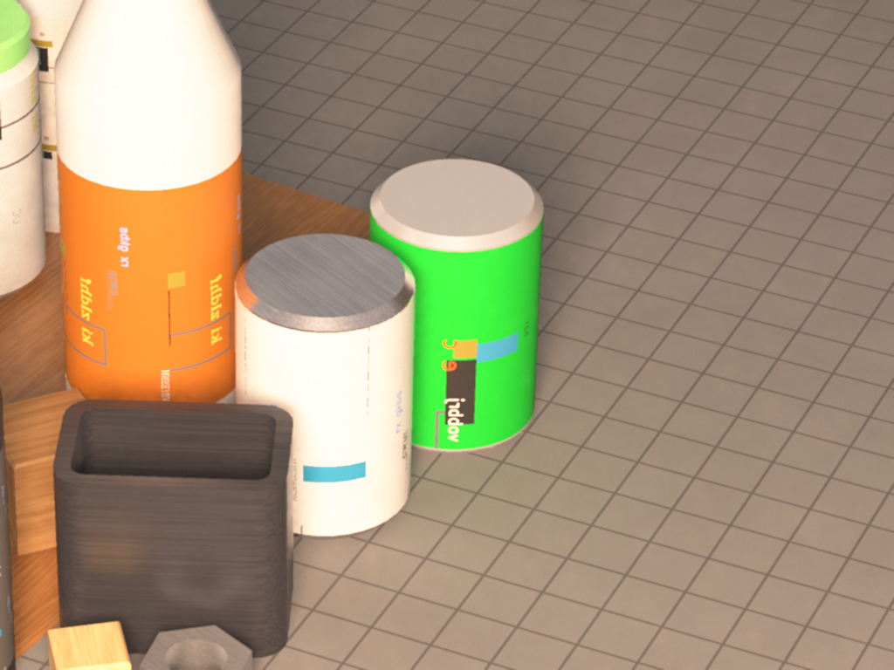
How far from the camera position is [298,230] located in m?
1.692

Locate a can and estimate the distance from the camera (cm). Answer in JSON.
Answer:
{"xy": [467, 297], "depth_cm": 148.8}

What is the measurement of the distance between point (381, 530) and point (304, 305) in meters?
0.115

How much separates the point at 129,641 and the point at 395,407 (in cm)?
14.9

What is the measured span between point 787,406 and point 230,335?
261mm

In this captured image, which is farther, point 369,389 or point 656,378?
point 656,378

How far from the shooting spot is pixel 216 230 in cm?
144.8

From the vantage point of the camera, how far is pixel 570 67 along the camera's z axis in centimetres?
184.0

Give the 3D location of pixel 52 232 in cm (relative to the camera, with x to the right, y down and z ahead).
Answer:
(-18.8, -4.9, 168.5)

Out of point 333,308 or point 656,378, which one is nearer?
point 333,308

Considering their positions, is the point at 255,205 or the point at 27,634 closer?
the point at 27,634

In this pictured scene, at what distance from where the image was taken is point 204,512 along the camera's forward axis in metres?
1.372

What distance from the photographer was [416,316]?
1.498 metres

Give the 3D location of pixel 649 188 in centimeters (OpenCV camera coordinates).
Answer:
(9.9, -7.2, 173.6)

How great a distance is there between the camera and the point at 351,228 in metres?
1.695

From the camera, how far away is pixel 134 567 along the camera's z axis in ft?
4.551

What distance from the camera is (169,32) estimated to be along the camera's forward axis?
1.401 meters

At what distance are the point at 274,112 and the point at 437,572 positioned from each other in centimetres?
39.9
